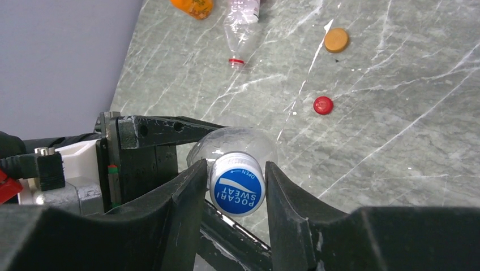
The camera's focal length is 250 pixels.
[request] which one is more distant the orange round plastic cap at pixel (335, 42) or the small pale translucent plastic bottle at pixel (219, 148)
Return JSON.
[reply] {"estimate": "orange round plastic cap"}
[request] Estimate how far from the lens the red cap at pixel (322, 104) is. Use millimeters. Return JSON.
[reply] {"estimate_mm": 423}
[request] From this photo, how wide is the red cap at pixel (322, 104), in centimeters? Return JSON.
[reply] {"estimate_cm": 3.3}
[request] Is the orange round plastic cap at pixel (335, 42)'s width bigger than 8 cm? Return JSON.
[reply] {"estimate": false}
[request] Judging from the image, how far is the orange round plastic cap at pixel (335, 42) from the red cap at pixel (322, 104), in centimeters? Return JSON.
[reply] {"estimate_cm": 10.7}
